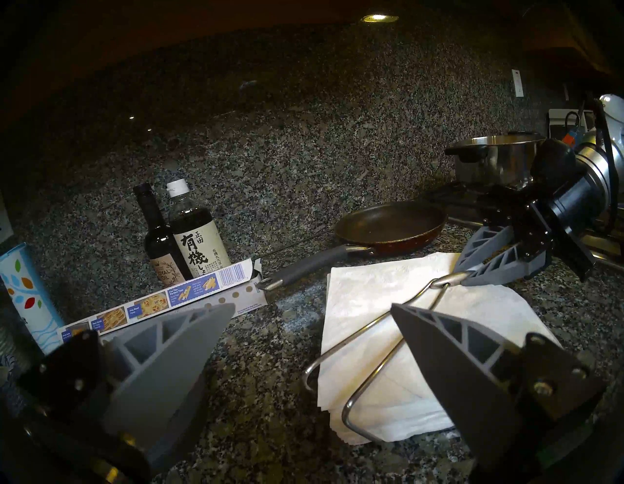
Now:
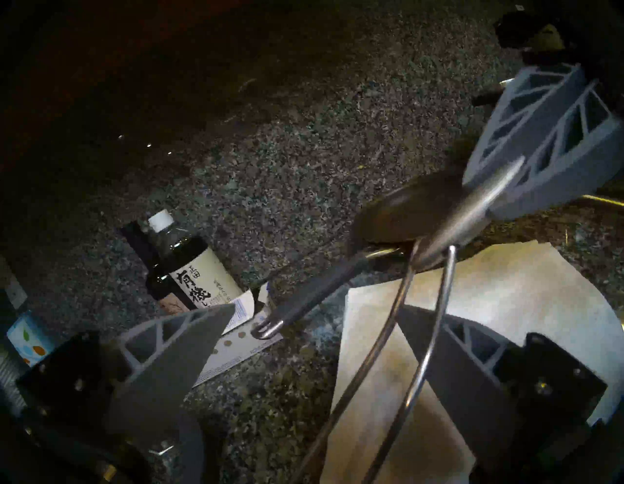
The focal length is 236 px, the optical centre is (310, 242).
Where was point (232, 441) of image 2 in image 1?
[222, 376]
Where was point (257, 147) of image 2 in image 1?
[267, 147]
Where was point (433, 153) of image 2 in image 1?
[405, 185]
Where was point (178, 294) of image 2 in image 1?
[175, 256]
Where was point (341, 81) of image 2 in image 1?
[346, 110]
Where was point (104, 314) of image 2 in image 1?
[88, 265]
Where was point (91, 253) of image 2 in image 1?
[92, 204]
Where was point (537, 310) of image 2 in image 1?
[462, 288]
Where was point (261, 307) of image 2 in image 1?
[256, 274]
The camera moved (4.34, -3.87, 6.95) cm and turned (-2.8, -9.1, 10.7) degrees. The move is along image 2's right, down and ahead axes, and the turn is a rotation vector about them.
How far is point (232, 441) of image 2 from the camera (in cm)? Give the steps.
In image 1: (222, 376)
Lens distortion: too large to triangulate
Depth ≈ 19.2 cm
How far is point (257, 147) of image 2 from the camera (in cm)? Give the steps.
In image 1: (267, 147)
Lens distortion: small
Without the rotation = (267, 147) rotated by (2.8, 9.1, -10.7) degrees = (286, 142)
Disparity in x = 286 - 257 = 29 px
Pixels from centre = 286 - 310 = -24 px
Depth = (focal length · move right - pixels from centre · move ahead) / disparity = (236 · 4.34 - (-24) · 6.95) / 29 = (1024.24 - (-166.8)) / 29 = 1191.04 / 29 = 41.1 cm
